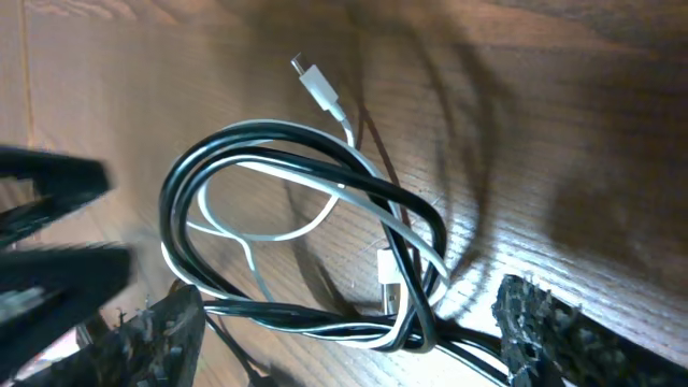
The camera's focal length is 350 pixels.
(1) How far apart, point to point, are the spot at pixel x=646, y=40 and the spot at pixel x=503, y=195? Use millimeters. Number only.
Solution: 55
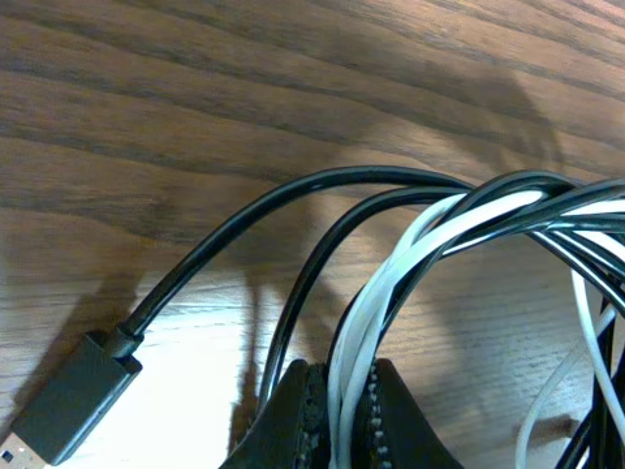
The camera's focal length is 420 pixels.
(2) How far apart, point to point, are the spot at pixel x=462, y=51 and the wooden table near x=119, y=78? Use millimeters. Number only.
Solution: 99
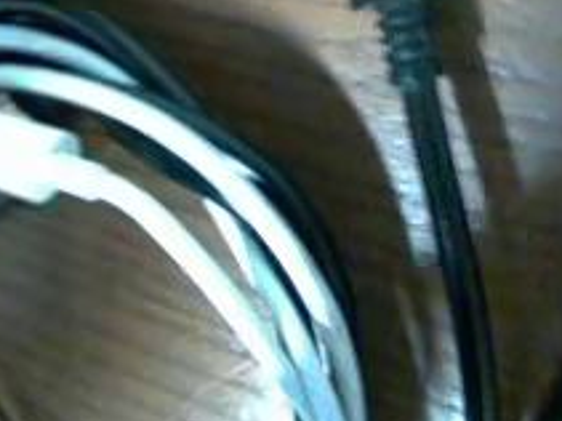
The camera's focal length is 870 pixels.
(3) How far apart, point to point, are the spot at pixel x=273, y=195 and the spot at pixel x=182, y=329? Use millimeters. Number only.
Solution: 32
